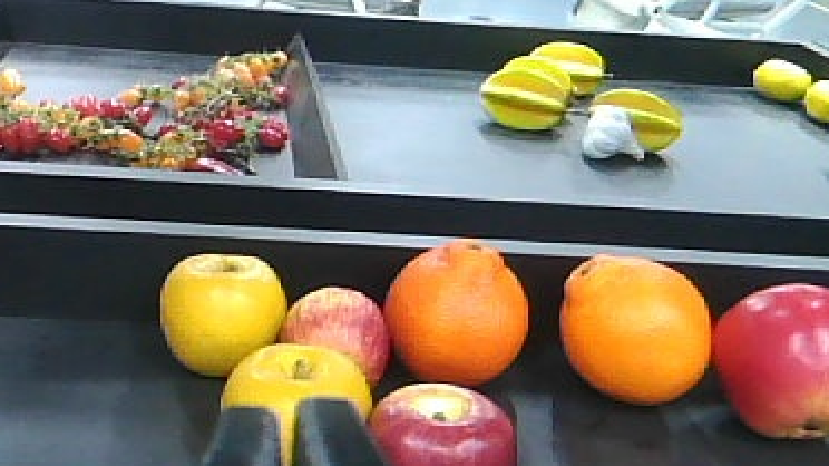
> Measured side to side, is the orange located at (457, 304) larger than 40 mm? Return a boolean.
True
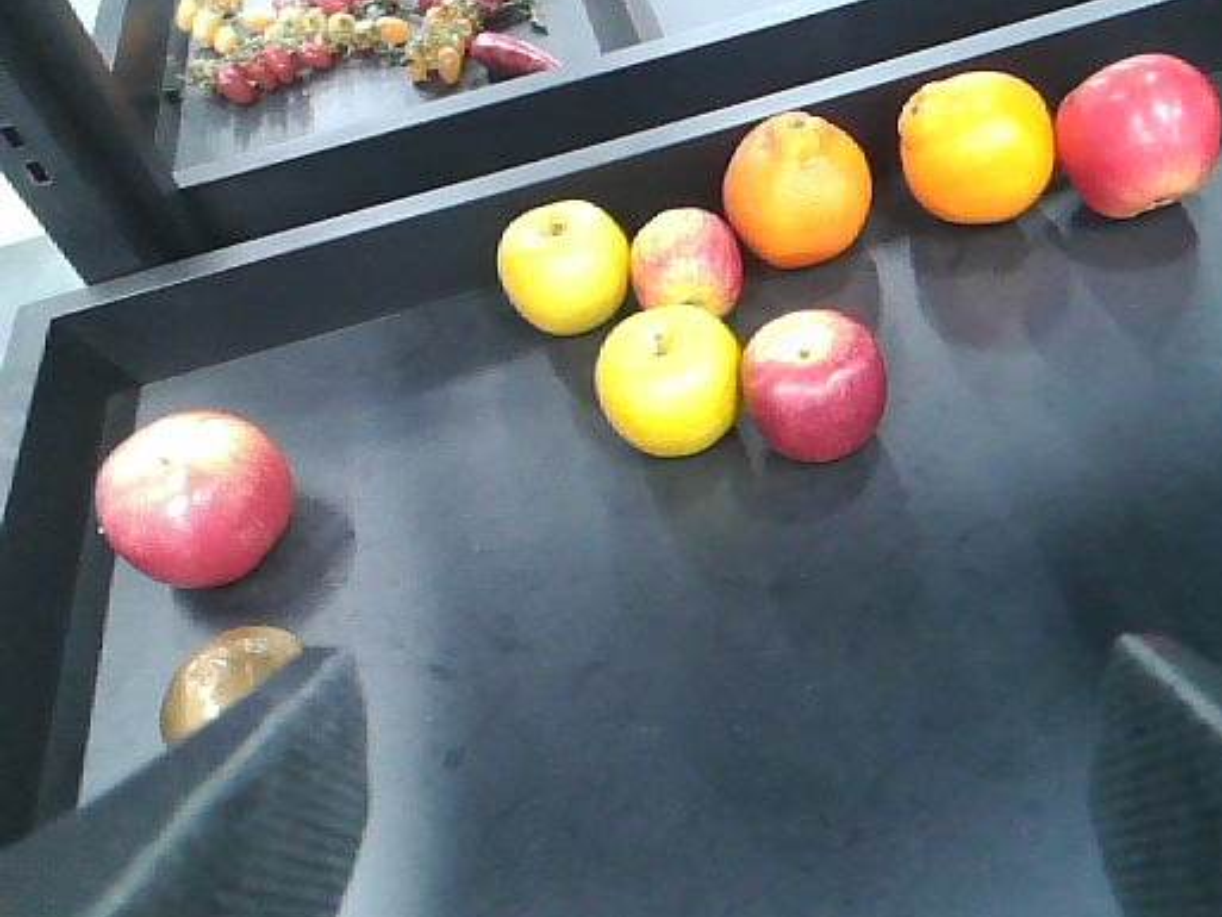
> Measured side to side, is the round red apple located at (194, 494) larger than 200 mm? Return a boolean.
False
